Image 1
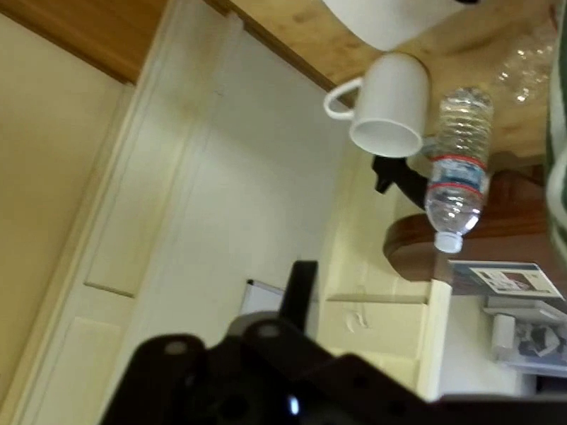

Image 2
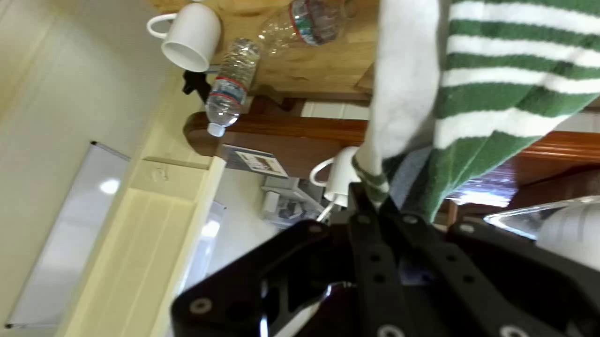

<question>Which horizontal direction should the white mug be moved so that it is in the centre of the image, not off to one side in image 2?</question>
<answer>right</answer>
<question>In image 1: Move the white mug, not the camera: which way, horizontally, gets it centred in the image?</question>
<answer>left</answer>
